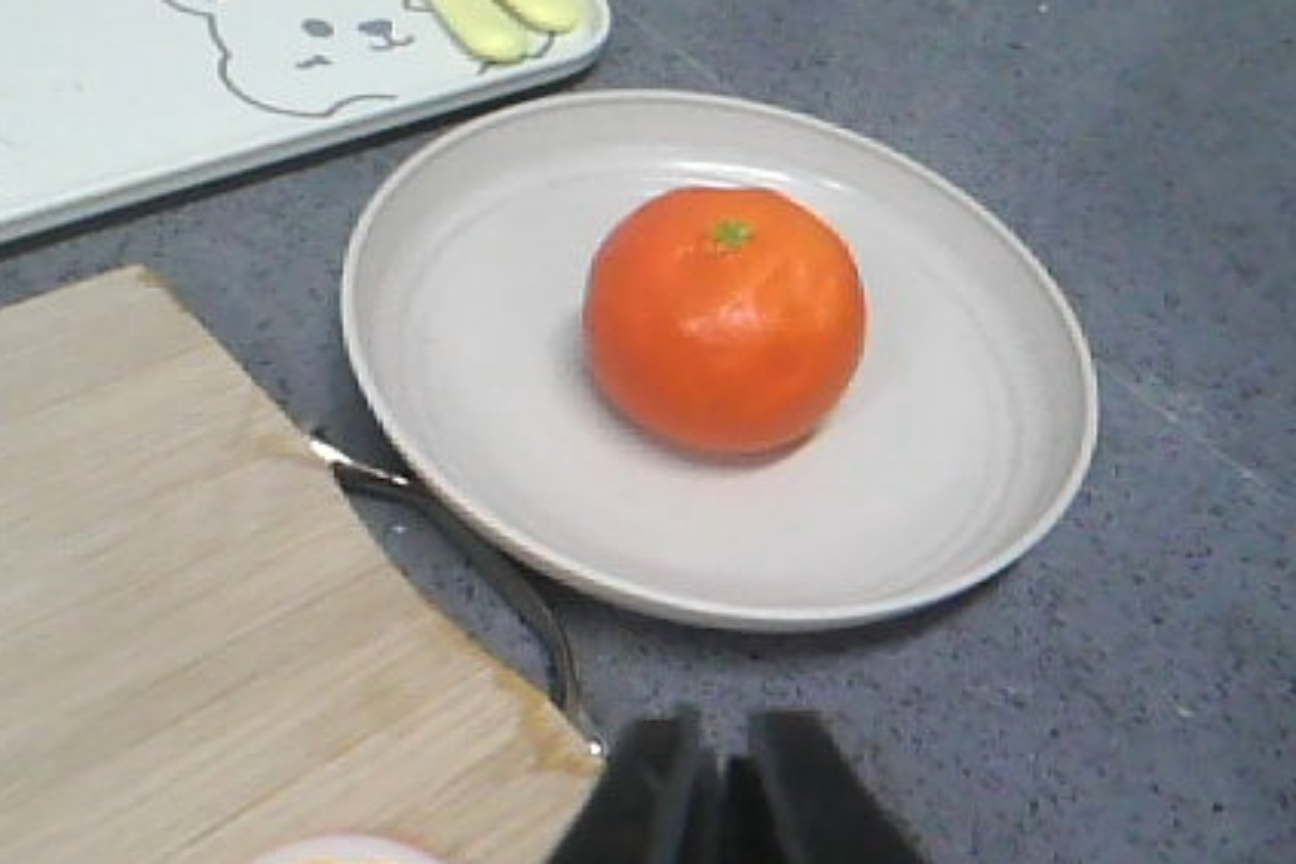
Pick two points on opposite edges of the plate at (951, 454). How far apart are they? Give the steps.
Actual span: about 19.3 cm
Edge pixels: (347, 261), (1086, 463)
Span in the image = sqrt((1086 - 347)^2 + (463 - 261)^2) = 766 px
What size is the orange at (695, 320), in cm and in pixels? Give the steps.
Actual span: about 7.0 cm
Edge pixels: (583, 320), (865, 320)
Span in the image = 865 - 583 = 282 px
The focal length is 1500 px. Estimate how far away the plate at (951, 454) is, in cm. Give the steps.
Depth = focal length * actual span / span in the image = 1500 * 19.3 / 766 = 37.8 cm
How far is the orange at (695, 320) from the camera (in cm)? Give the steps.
Depth = focal length * actual span / span in the image = 1500 * 7.0 / 282 = 37.2 cm
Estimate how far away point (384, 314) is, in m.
0.386
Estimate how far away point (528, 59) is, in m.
0.497
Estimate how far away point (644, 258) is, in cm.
36.4
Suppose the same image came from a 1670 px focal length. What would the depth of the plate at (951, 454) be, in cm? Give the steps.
Depth = focal length * actual span / span in the image = 1670 * 19.3 / 766 = 42.1 cm
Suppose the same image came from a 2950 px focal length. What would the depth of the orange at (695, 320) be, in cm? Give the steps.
Depth = focal length * actual span / span in the image = 2950 * 7.0 / 282 = 73.2 cm
